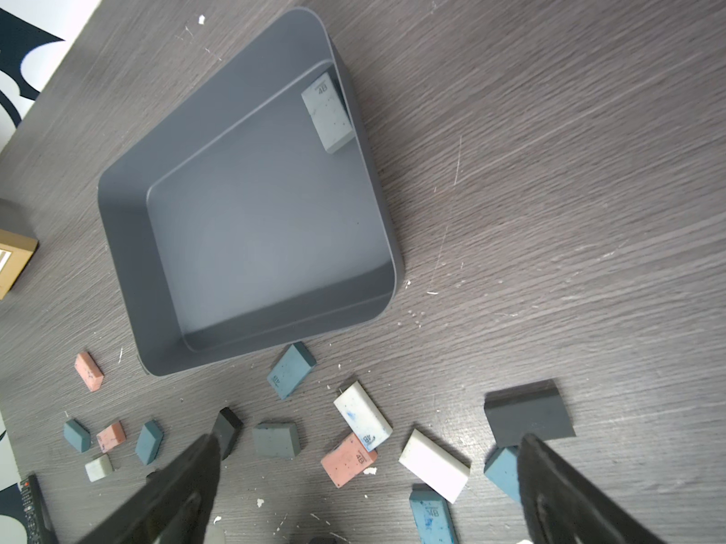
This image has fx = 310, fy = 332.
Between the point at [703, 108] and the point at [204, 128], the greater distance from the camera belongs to the point at [204, 128].
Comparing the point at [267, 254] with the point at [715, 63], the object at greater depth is the point at [267, 254].
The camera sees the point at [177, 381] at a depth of 35.5 cm.
